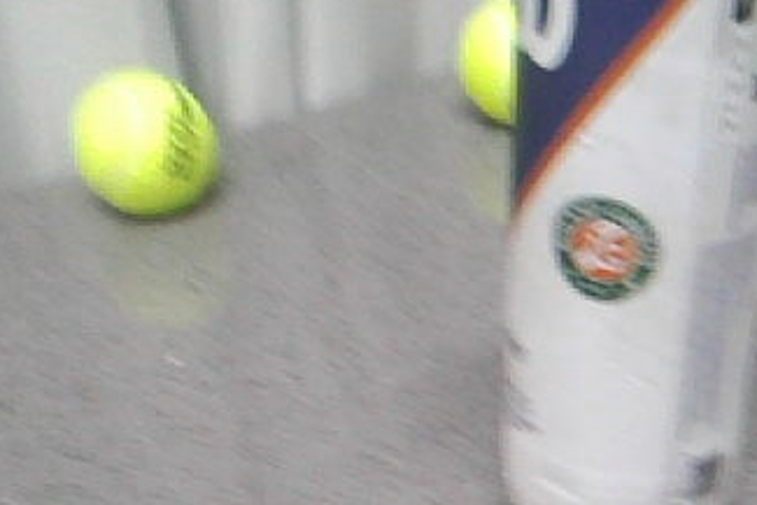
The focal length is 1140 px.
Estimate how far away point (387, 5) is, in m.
0.700
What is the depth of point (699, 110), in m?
0.264
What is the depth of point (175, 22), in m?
0.616
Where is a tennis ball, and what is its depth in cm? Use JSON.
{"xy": [143, 136], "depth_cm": 52.2}
